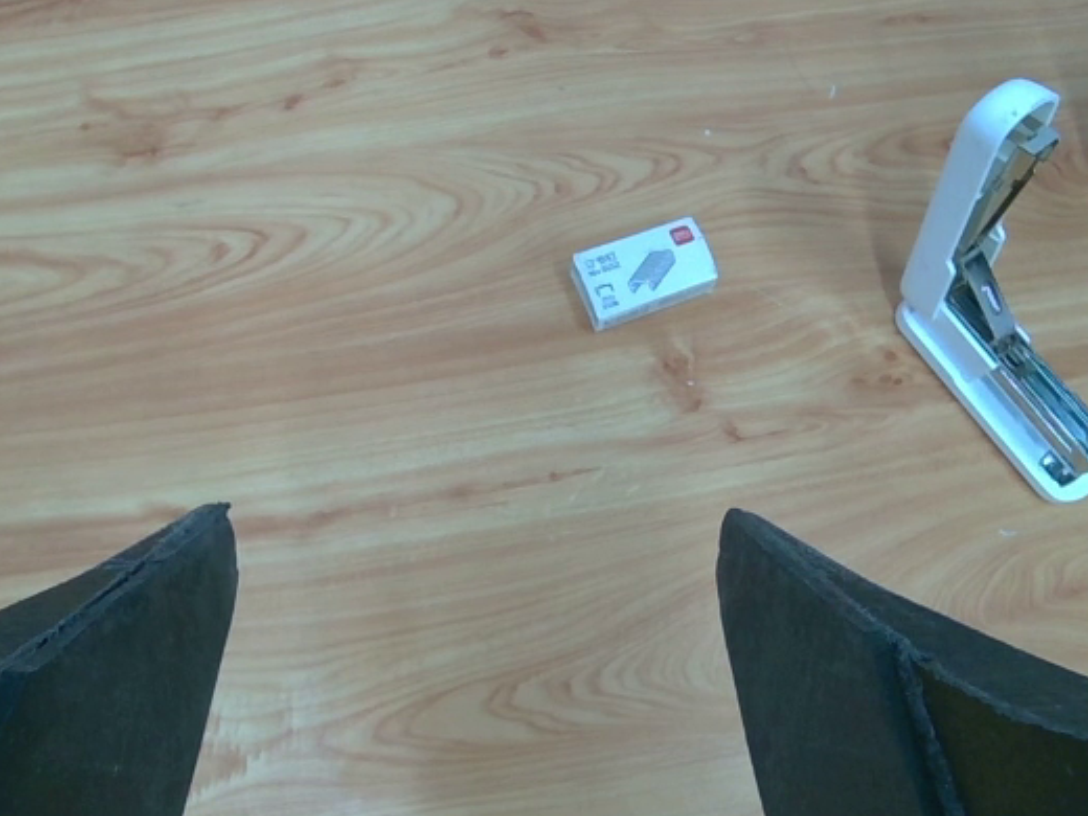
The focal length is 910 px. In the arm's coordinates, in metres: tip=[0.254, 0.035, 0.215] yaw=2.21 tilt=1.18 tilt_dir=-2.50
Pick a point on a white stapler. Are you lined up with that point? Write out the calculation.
White stapler: at (963, 329)
Spot straight below the gripper: (477, 622)
Error right in the image ≈ 0.194 m
Error up in the image ≈ 0.113 m
Image right, in the arm's axes = (cos(yaw), sin(yaw)) = (cos(2.21), sin(2.21)) = (-0.597, 0.803)
Image up, in the arm's axes = (-sin(yaw), cos(yaw)) = (-0.803, -0.597)
Move = error right × image right + error up × image up = 0.194 × (-0.597, 0.803) + 0.113 × (-0.803, -0.597) = (-0.207, 0.088) m
Target = tip + move = (0.254, 0.035) + (-0.207, 0.088) = (0.047, 0.123) m
Length of the move = √((-0.207)² + 0.088²) = 0.225 m
Lined up (within 0.02 m)? 0.225 ≥ 0.02, so no
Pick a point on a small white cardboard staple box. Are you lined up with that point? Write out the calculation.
Small white cardboard staple box: at (647, 270)
Spot straight below the gripper: (477, 622)
Error right in the image ≈ 0.069 m
Error up in the image ≈ 0.139 m
Image right, in the arm's axes = (cos(yaw), sin(yaw)) = (cos(2.21), sin(2.21)) = (-0.597, 0.803)
Image up, in the arm's axes = (-sin(yaw), cos(yaw)) = (-0.803, -0.597)
Move = error right × image right + error up × image up = 0.069 × (-0.597, 0.803) + 0.139 × (-0.803, -0.597) = (-0.153, -0.028) m
Target = tip + move = (0.254, 0.035) + (-0.153, -0.028) = (0.101, 0.007) m
Length of the move = √((-0.153)² + (-0.028)²) = 0.156 m
Lined up (within 0.02 m)? 0.156 ≥ 0.02, so no
